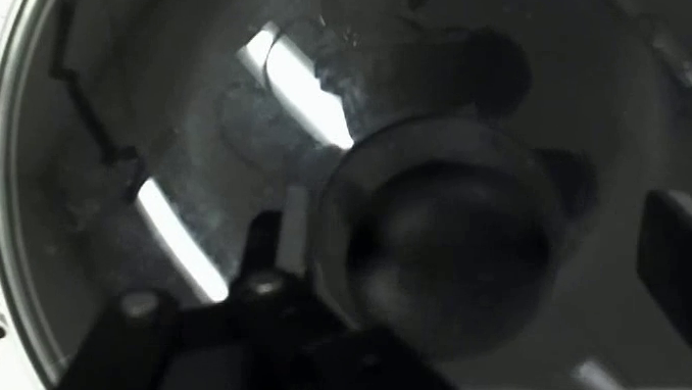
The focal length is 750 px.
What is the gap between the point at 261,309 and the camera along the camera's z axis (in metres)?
0.116

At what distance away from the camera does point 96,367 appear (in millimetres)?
101

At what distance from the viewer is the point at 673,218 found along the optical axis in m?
0.152

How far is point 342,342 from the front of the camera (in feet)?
0.330

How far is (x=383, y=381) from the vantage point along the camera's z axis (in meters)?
0.093

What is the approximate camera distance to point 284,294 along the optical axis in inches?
4.66

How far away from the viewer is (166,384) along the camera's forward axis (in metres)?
0.102

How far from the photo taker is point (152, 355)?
0.338ft

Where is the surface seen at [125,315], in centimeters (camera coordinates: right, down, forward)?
(-3.2, 1.8, 11.1)

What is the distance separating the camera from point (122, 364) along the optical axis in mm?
101
